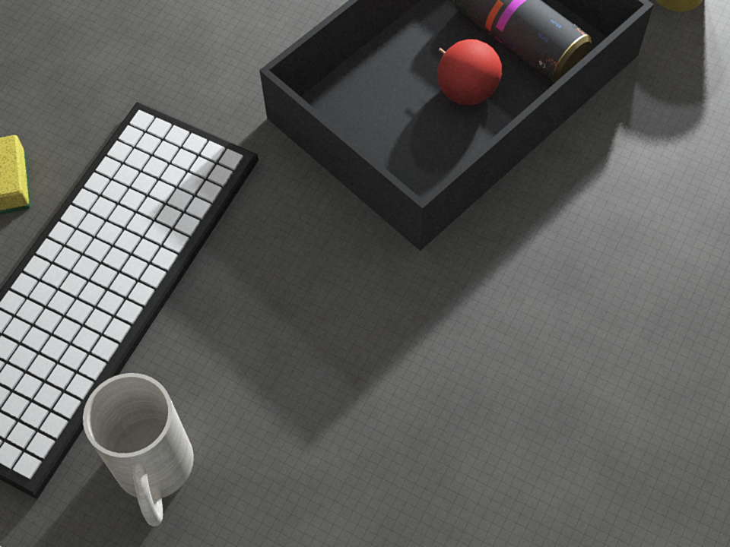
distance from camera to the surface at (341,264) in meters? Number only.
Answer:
1.048
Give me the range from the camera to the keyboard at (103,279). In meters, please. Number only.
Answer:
1.026
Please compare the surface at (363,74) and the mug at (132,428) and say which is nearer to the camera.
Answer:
mug at (132,428)
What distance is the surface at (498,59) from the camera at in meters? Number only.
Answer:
1.087
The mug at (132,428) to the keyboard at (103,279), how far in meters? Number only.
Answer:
0.137
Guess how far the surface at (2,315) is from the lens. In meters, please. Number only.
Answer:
1.012
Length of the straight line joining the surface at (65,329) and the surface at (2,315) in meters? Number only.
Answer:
0.057
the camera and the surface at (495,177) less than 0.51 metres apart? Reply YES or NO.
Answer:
NO.
